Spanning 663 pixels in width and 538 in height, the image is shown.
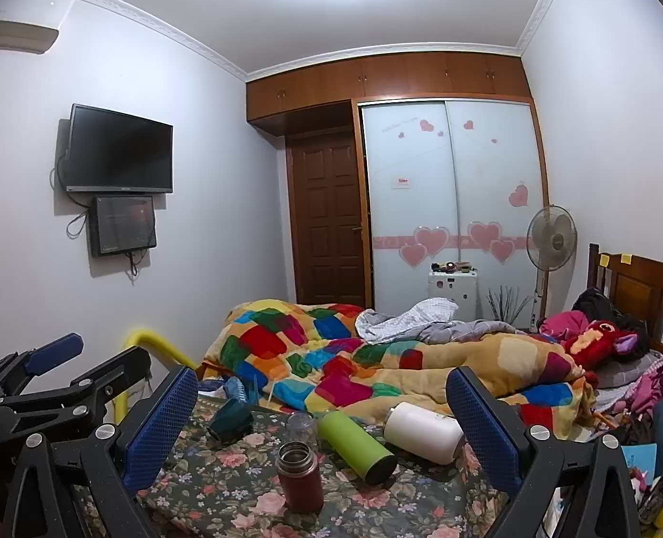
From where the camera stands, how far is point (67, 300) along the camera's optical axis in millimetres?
937

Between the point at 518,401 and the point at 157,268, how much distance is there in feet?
5.966

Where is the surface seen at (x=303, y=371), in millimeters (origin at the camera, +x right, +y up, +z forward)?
(-96, -363, 1006)

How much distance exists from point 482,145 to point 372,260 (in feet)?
4.407

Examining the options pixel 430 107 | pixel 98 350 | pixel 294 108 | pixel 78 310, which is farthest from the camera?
pixel 294 108

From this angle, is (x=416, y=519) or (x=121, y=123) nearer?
(x=416, y=519)

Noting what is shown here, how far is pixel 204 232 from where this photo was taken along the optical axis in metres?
1.977

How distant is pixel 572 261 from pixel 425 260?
3.889ft

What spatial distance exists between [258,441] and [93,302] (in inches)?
46.19

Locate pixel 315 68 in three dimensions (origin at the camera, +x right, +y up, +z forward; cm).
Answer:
(-12.3, 182.7, 223.2)

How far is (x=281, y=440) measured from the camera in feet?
1.702

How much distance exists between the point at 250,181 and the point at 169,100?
1.169 m

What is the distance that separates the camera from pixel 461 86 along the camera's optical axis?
1.929 metres

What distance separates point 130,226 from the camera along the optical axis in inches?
49.62

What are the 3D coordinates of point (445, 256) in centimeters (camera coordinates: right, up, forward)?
(90.3, 10.8, 222.9)

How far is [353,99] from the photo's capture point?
2.201m

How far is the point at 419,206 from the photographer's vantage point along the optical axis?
224.2cm

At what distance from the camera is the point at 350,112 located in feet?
8.180

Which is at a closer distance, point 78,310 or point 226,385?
point 226,385

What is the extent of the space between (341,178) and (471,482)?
2938mm

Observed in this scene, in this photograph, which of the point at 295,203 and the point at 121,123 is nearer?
the point at 121,123

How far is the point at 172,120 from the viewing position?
158.1 centimetres

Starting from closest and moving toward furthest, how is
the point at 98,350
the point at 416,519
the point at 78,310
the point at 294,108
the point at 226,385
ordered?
the point at 416,519, the point at 226,385, the point at 78,310, the point at 98,350, the point at 294,108
